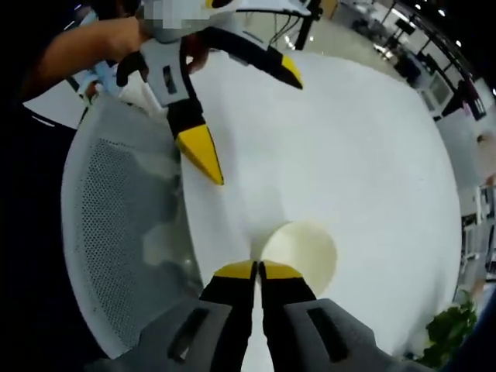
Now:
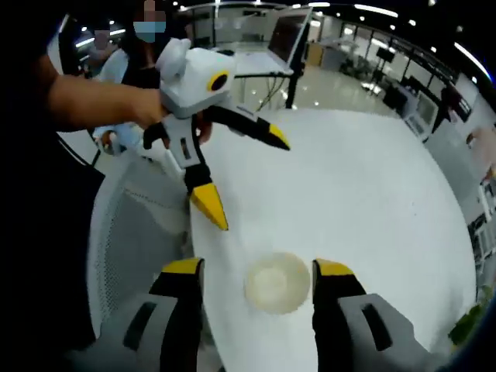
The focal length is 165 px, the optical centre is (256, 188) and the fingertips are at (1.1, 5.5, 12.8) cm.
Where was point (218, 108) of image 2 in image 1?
[219, 30]
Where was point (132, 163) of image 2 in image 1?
[105, 108]
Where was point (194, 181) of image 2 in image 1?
[181, 124]
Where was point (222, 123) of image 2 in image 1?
[222, 50]
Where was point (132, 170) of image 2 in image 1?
[107, 115]
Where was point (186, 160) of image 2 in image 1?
[169, 94]
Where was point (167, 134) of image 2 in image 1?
[145, 64]
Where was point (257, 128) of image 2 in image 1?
[266, 58]
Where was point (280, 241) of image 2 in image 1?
[281, 196]
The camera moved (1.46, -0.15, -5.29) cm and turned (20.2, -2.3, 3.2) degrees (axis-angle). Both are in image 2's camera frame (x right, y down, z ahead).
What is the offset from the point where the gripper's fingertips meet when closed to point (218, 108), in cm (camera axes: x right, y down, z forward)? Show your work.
In image 1: (219, 30)
Lens distortion: too large to triangulate
Depth by eye ≈ 19.4 cm
Right of the camera ≈ -4.9 cm
Down from the camera ≈ -10.5 cm
Offset = (right, down, depth) - fingertips = (-4.9, -10.5, 19.4) - (1.1, 5.5, 12.8) = (-6.0, -16.0, 6.6) cm
Between the fingers? no
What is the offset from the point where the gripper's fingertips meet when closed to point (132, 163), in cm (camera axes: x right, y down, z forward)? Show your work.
In image 1: (105, 108)
Lens distortion: too large to triangulate
Depth by eye ≈ 20.9 cm
Right of the camera ≈ -20.2 cm
Down from the camera ≈ -4.0 cm
Offset = (right, down, depth) - fingertips = (-20.2, -4.0, 20.9) - (1.1, 5.5, 12.8) = (-21.3, -9.5, 8.1) cm
Between the fingers? no
